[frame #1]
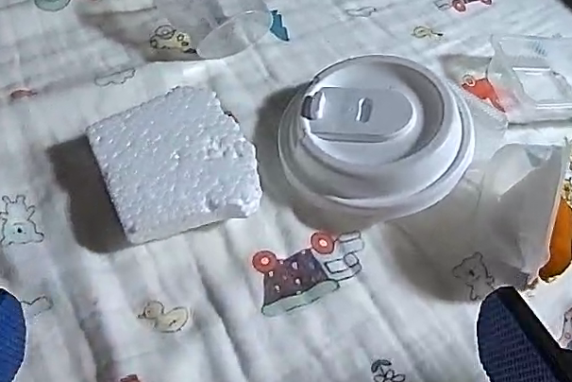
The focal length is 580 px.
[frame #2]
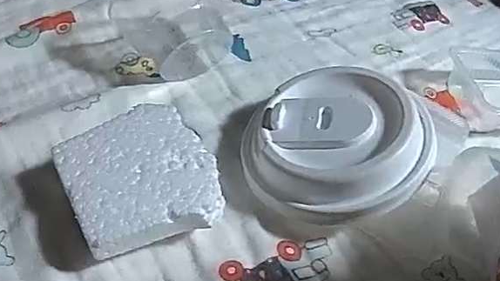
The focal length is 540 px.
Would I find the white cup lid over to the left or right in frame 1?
right
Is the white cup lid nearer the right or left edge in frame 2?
right
